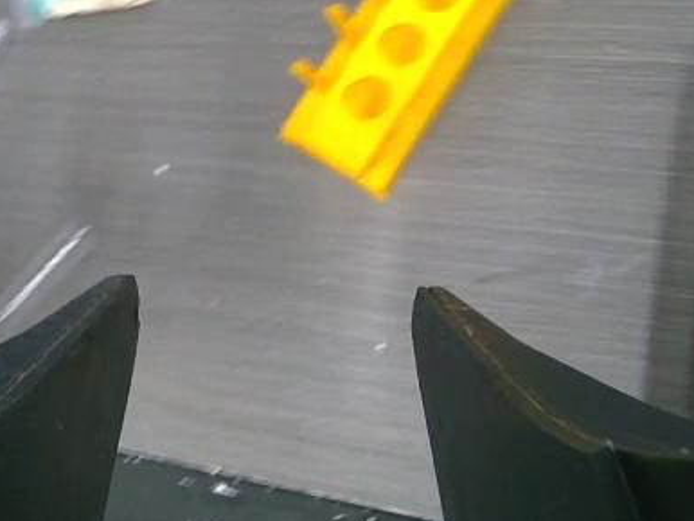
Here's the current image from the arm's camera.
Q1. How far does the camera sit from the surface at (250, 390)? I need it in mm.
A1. 454 mm

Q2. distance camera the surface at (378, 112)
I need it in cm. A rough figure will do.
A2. 35 cm

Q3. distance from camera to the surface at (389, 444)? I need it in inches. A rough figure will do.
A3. 17 in

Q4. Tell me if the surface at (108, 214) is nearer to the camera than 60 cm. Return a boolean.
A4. True

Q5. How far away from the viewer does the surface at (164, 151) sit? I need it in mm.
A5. 464 mm

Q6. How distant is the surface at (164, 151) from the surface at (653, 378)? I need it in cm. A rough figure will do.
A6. 33 cm

